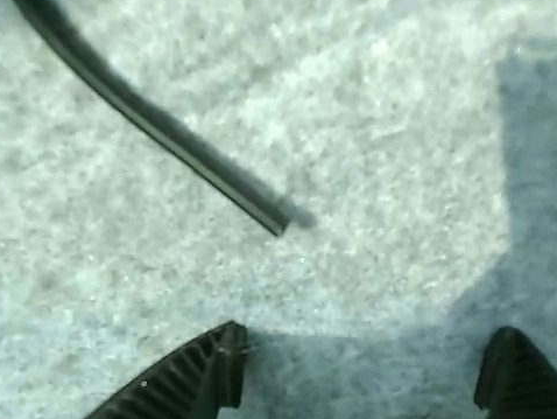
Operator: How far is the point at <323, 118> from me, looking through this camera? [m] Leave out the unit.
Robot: 0.092
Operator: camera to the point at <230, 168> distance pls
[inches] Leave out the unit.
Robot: 3.8
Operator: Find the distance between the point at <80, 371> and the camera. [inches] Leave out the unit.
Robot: 4.5
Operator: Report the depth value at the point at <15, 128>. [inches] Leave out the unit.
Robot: 3.7
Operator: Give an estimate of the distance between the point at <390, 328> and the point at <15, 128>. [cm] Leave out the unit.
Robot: 8.1
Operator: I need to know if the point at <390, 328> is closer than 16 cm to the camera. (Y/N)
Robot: Y
